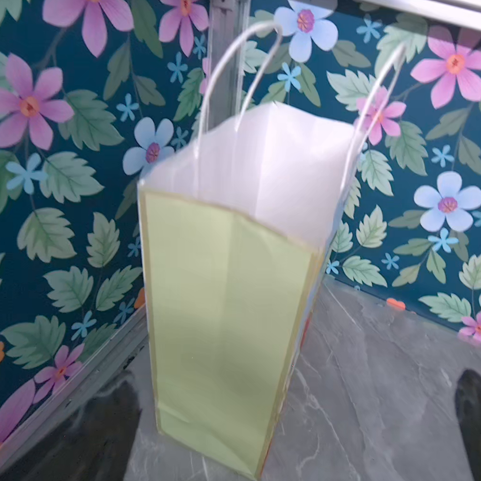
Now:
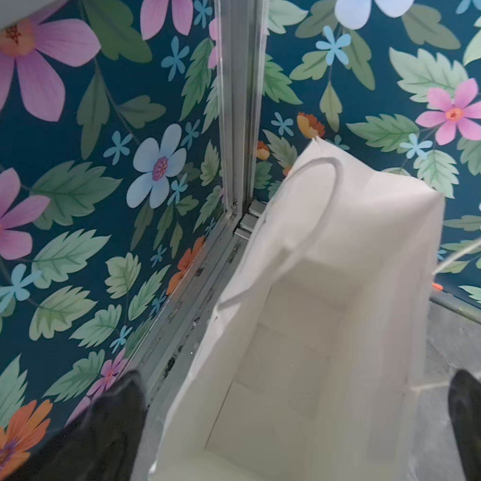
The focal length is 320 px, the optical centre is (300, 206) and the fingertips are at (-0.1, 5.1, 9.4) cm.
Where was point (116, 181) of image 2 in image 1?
[119, 136]
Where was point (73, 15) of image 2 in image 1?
out of view
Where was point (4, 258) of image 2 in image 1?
[30, 139]
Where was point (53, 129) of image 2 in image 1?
[92, 61]
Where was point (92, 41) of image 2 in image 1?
[130, 19]
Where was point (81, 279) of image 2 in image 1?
[71, 213]
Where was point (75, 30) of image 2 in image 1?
[122, 6]
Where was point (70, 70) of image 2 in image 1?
[113, 29]
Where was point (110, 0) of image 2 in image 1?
[145, 3]
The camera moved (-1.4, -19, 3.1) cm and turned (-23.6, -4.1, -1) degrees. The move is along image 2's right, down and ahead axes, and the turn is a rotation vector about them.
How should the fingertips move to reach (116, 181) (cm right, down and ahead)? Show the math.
Same point in image 1: (119, 136)
Lens distortion: small
Without the rotation = (119, 136) rotated by (23.6, 4.1, 1) degrees = (118, -23)
Shift in y = -23 − 181 = -204 px
Pixels from centre = -23 − 206 = -229 px
Depth = (focal length × move down − pixels from centre × move ahead) ÷ shift = (320 × (-19) − (-229) × 3.1) ÷ (-204) = (-6080 − (-709.9)) ÷ (-204) = -5370.1 ÷ (-204) = 26.3 cm
Right of the camera ≈ -15.1 cm
Down from the camera ≈ -1.9 cm
Offset = (right, down, depth) − fingertips = (-15.1, -1.9, 26.3) − (-0.1, 5.1, 9.4) = (-15.0, -7.0, 16.9) cm
Is that point where the fingertips would close? no
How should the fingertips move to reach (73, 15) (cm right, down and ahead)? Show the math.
Same point in image 1: out of view, so can't triangulate
Depth by eye ≈ 18.0 cm
Right of the camera ≈ -12.8 cm
Down from the camera ≈ -10.1 cm
Offset = (right, down, depth) − fingertips = (-12.8, -10.1, 18.0) − (-0.1, 5.1, 9.4) = (-12.7, -15.2, 8.6) cm
Is that point where the fingertips would close? no
